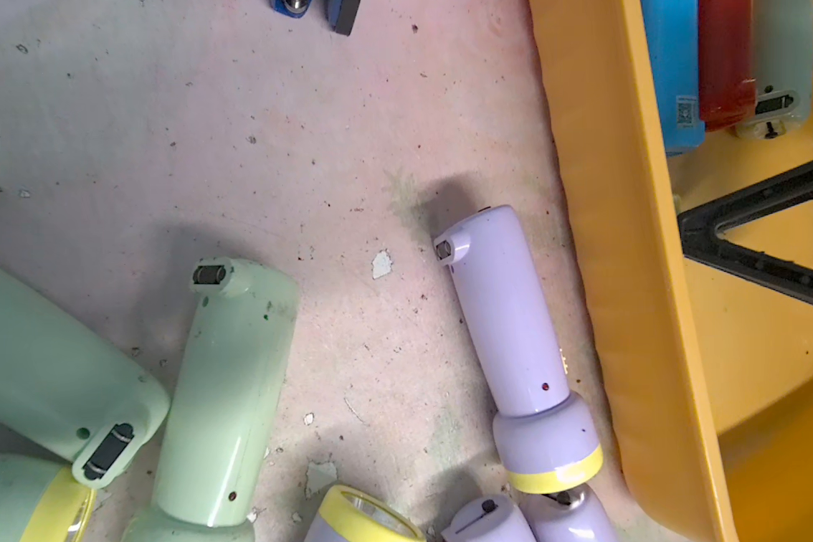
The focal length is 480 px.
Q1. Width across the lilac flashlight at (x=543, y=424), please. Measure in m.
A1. 0.035 m.

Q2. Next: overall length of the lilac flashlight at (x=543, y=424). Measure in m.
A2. 0.117 m.

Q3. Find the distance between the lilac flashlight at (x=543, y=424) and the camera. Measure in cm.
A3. 21.0 cm.

